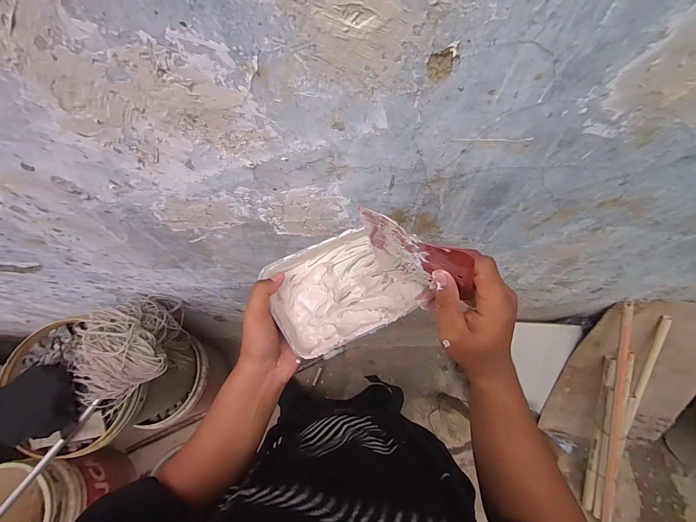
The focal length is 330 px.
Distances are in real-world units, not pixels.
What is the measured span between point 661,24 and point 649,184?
261 millimetres

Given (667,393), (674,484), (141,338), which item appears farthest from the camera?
(674,484)

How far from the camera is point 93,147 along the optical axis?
1.172ft

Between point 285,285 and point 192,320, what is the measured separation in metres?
0.90

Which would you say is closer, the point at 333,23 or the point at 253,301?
the point at 333,23

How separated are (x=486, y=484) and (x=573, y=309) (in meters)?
0.82

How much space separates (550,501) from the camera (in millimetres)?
332

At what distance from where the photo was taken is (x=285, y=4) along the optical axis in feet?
0.74

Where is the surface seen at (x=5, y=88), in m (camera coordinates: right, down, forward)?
(-0.300, -0.152, 0.288)

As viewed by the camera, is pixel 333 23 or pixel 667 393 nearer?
pixel 333 23

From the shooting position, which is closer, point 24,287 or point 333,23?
point 333,23

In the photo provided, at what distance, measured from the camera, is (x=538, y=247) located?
0.61m

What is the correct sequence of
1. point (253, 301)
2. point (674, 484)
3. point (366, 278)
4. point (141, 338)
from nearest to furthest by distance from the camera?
1. point (253, 301)
2. point (366, 278)
3. point (141, 338)
4. point (674, 484)

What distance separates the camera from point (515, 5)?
229mm

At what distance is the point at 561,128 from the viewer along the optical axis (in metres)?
0.34

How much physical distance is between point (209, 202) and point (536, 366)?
127.0 cm

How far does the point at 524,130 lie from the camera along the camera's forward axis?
1.109 feet

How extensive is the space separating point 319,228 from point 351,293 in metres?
0.16

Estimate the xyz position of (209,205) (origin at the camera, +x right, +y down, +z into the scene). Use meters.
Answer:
(-0.197, -0.079, 0.464)

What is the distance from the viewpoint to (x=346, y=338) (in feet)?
1.21

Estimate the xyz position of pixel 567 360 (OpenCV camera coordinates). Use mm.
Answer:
(789, 359, 1183)

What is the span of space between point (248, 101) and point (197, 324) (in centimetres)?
103.9

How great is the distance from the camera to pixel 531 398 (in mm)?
1320
